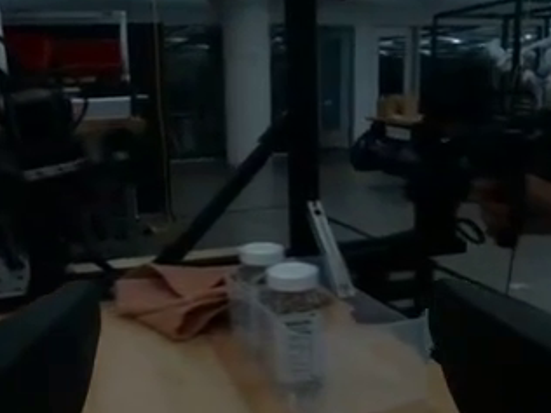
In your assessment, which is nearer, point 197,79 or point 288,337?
point 288,337

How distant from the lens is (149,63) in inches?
192.95

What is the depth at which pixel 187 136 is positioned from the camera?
5.290 metres

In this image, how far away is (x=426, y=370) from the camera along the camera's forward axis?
55.4 cm

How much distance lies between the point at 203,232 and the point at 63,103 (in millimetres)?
286

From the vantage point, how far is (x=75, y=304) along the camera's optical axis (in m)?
0.089

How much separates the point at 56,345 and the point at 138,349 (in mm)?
548

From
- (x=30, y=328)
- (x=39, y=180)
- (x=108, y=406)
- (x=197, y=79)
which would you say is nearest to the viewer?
(x=30, y=328)

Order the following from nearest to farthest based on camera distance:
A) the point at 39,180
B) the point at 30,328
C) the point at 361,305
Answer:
1. the point at 30,328
2. the point at 39,180
3. the point at 361,305

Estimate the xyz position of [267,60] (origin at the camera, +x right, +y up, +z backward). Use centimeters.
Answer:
(-9.1, 141.7, -549.0)

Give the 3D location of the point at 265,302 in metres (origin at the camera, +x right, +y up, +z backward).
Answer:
(-0.010, -0.086, -0.511)

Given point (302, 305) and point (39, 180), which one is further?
point (39, 180)

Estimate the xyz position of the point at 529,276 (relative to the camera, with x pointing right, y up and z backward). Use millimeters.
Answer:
(1468, -408, -3443)

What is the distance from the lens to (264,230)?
423.2 cm

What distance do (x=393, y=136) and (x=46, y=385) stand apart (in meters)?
1.048

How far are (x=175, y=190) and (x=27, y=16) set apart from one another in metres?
1.916

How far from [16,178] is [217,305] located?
0.266 metres

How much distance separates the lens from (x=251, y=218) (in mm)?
4590

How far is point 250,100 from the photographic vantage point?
18.022 ft

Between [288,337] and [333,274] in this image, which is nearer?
[288,337]

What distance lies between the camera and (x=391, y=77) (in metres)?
5.602

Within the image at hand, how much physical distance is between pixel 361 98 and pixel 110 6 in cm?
250.0

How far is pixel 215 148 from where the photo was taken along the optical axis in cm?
540.9
